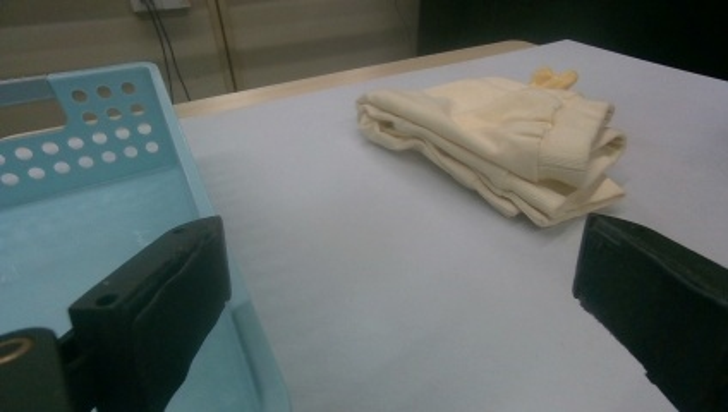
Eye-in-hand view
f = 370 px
Estimate depth: the spot at pixel x=84, y=54.
Roughly 1114 mm.

Distance of the spot at pixel x=557, y=160 from the lens?
Roughly 235 mm.

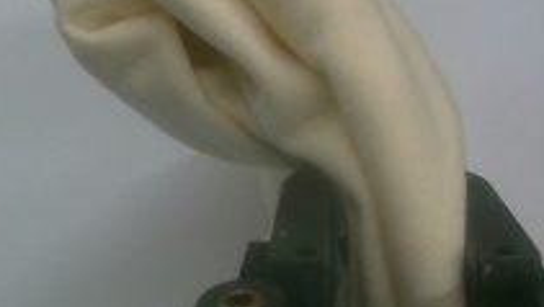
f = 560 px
Estimate depth: the spot at pixel x=143, y=297.
Roughly 195 mm.

Distance of the spot at pixel x=341, y=50 from the lens?
Roughly 86 mm.

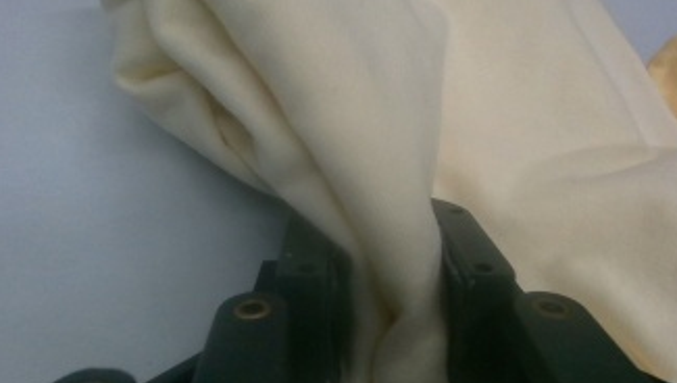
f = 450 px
Estimate depth: the spot at pixel x=480, y=123.
Roughly 114 mm.

Distance of the spot at pixel x=180, y=140 from the lens?
Roughly 104 mm.

